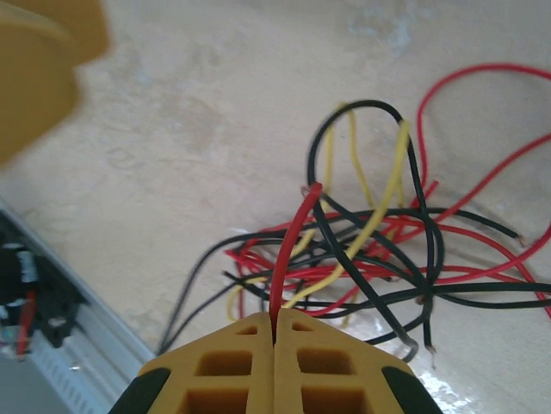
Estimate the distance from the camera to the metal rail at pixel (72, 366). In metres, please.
0.357 m.

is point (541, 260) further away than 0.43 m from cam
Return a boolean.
False

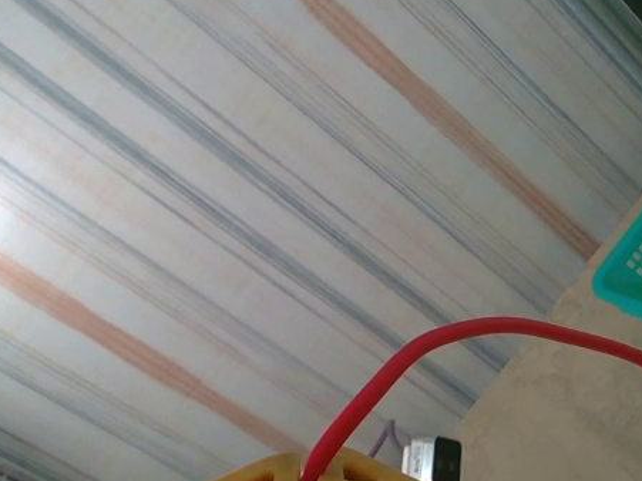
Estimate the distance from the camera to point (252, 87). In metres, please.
0.743 m.

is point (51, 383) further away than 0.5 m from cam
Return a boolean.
True

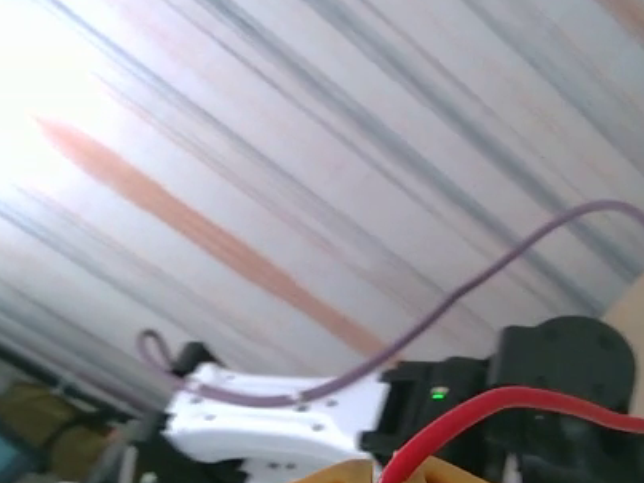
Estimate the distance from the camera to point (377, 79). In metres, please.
0.734 m.

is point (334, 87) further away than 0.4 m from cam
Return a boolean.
True

